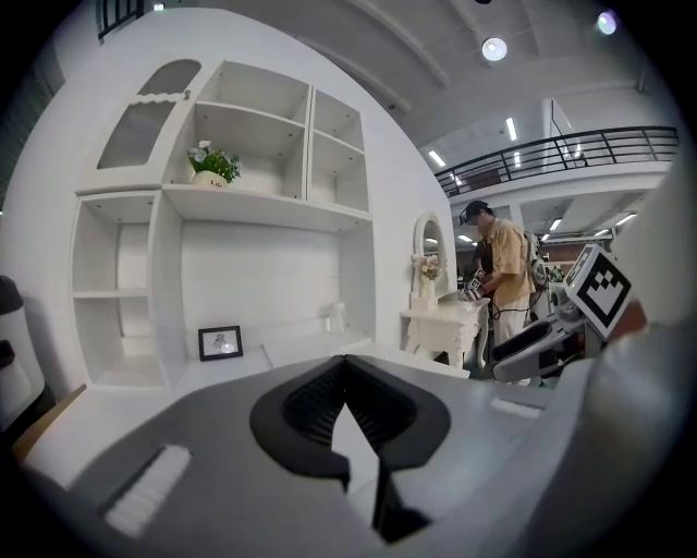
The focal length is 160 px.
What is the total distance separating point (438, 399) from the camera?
0.054 metres

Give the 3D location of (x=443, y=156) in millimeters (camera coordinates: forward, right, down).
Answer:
(4136, 3215, -3892)

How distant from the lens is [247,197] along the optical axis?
0.385 metres

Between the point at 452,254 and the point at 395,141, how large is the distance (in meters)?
1.485

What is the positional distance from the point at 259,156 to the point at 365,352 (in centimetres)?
90.9

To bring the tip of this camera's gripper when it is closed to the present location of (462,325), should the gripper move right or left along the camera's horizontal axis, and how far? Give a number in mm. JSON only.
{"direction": "right", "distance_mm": 670}

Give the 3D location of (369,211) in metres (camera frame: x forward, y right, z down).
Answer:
(0.630, 0.102, -0.260)

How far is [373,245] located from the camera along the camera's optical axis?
0.642 meters

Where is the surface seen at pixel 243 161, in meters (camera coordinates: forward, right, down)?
(0.544, -0.423, -0.483)

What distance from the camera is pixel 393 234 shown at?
1.117 m

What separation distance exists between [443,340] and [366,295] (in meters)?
0.659

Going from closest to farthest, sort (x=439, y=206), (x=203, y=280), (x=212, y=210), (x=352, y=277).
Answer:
(x=212, y=210) → (x=203, y=280) → (x=352, y=277) → (x=439, y=206)

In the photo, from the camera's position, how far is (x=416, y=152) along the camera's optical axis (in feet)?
4.977

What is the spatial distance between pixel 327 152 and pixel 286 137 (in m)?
0.181

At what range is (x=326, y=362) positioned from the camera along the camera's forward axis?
0.316 feet

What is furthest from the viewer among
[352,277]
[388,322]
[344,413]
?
[388,322]

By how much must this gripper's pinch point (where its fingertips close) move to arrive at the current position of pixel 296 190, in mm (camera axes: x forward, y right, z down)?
(388, -165, -340)

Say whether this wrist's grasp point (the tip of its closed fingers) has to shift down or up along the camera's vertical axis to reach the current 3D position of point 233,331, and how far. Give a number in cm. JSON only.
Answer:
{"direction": "down", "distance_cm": 14.8}

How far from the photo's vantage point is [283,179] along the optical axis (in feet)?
2.048

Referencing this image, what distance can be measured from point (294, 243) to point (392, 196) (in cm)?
85.1

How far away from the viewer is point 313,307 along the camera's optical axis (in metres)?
0.744

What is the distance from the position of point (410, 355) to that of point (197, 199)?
0.805 m

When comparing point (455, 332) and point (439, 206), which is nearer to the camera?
point (455, 332)

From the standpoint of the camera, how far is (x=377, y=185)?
102.9cm

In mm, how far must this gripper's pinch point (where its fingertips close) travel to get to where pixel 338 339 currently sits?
584

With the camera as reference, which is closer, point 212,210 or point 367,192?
point 212,210
